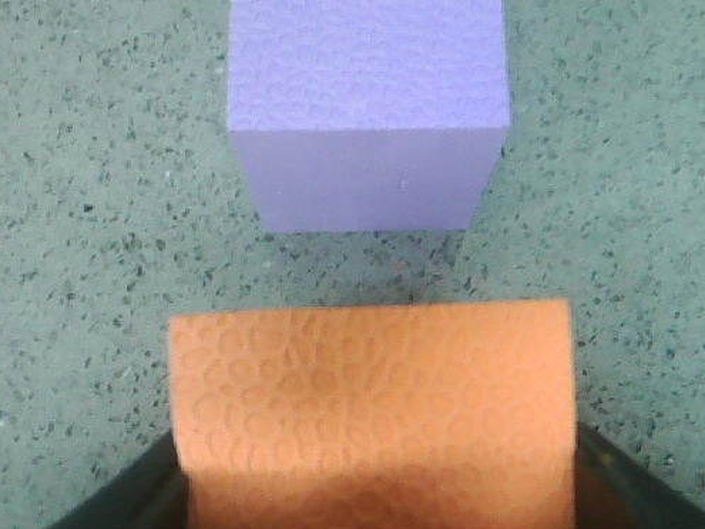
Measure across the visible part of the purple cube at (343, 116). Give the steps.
Actual size ≈ 5.9 cm
Edges: (228, 116), (509, 116)
Apparent size = 509 - 228 = 281 px
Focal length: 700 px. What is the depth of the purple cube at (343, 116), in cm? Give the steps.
Distance from the camera = focal length · actual size / apparent size = 700 · 5.9 / 281 = 14.7 cm
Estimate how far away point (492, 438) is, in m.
0.103
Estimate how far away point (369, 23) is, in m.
0.153
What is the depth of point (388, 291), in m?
0.198
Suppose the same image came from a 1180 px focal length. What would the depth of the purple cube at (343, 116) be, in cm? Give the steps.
Distance from the camera = focal length · actual size / apparent size = 1180 · 5.9 / 281 = 24.8 cm
